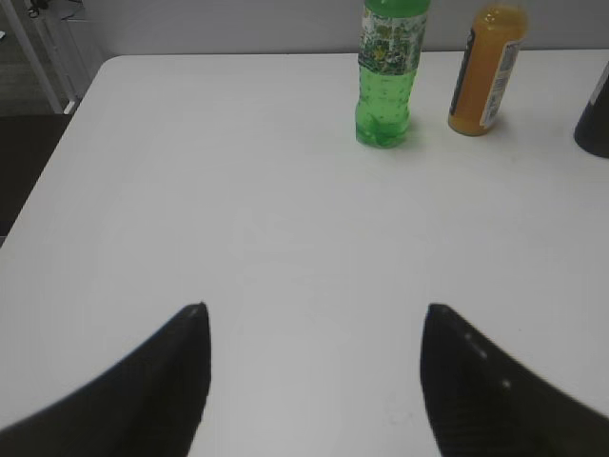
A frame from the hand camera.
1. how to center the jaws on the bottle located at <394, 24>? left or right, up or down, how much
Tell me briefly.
Roughly 7.8 cm to the right and 8.6 cm up.
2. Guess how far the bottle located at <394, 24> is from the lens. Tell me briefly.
Roughly 44.3 cm from the viewpoint.
